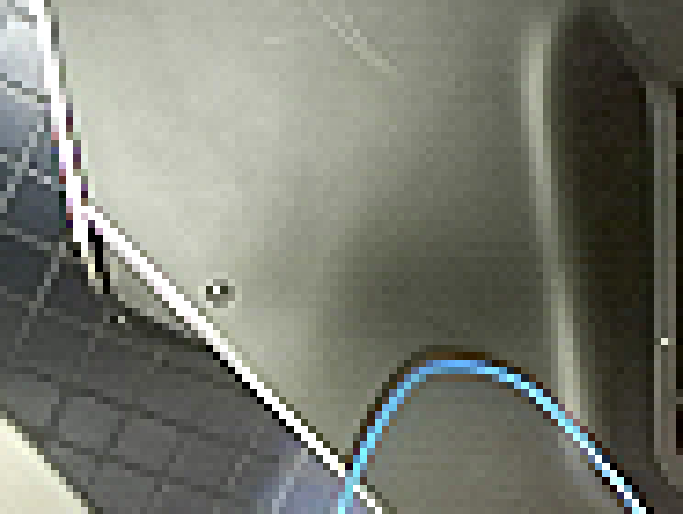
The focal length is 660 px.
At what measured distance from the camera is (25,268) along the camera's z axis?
1.978 feet

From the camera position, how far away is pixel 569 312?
11.58 inches

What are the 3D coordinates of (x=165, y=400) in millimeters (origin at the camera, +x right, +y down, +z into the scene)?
(-159, 132, 625)

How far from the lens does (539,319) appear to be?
0.296m

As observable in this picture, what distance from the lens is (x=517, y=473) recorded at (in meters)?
0.297

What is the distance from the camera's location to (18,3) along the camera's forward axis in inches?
22.53

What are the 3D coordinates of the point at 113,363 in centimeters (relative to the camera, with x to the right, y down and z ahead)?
(-20.0, 9.6, 61.7)

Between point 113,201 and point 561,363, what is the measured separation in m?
0.207

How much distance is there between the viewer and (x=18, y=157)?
1.935 feet

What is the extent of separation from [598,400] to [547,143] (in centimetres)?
12.3

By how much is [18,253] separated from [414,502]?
17.51 inches

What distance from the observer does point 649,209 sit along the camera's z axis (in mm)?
257

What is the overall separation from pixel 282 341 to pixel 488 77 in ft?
0.480

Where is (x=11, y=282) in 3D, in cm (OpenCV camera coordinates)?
(-27.6, 2.4, 60.4)

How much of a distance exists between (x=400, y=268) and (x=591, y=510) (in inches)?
6.01

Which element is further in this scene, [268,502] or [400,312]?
[268,502]

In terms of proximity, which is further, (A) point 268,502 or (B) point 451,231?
(A) point 268,502

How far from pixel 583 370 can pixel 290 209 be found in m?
0.154

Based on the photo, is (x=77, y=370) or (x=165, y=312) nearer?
(x=165, y=312)

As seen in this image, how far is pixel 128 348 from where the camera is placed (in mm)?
615

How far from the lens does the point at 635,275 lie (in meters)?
0.270
